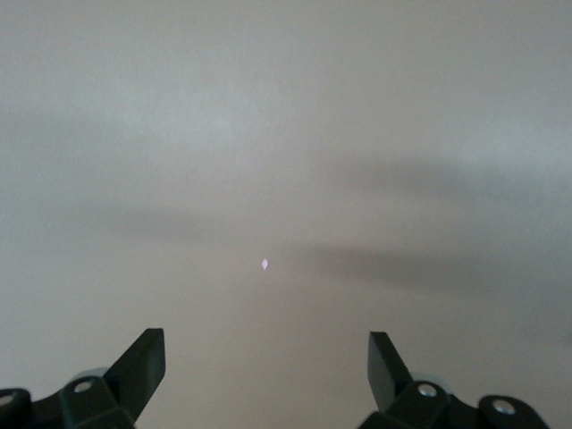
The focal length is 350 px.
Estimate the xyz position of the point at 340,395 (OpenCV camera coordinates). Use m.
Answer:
(0.060, 0.203, 0.394)

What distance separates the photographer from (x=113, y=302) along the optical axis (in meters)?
0.396

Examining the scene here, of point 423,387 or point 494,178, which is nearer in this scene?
point 423,387

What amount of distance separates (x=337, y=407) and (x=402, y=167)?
280 mm

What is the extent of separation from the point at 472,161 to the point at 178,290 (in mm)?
332

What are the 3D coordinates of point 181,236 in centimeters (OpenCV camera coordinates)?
(-11.4, 1.9, 37.0)

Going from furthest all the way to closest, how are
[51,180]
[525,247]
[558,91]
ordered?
[51,180] → [525,247] → [558,91]

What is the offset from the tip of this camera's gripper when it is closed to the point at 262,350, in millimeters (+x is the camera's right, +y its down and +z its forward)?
(-20, 88, 227)

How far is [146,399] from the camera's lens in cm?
13.2

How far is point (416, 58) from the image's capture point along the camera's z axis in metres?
0.313

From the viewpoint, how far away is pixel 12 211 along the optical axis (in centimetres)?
38.2

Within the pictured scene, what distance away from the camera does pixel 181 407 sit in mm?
418

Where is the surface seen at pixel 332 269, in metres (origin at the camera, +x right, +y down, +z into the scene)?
(0.046, 0.054, 0.363)

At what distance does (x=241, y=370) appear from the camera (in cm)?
39.9

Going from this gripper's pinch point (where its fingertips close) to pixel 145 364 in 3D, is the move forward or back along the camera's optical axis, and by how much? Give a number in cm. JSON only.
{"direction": "back", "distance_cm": 3.4}

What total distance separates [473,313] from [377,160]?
19.0cm

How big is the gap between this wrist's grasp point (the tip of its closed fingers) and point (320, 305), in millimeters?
216

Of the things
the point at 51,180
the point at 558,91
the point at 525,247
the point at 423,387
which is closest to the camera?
the point at 423,387

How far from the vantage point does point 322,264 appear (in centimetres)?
36.3

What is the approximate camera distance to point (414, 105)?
1.055 ft

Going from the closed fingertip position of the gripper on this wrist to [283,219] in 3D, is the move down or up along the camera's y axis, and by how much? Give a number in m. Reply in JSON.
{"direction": "up", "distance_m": 0.061}

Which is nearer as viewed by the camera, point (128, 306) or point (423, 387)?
point (423, 387)

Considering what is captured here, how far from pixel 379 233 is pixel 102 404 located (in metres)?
0.295

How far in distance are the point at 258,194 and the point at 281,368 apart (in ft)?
0.661

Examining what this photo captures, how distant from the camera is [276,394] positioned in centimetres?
40.2

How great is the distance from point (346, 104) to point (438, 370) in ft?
0.984

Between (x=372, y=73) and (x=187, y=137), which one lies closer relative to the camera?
(x=372, y=73)
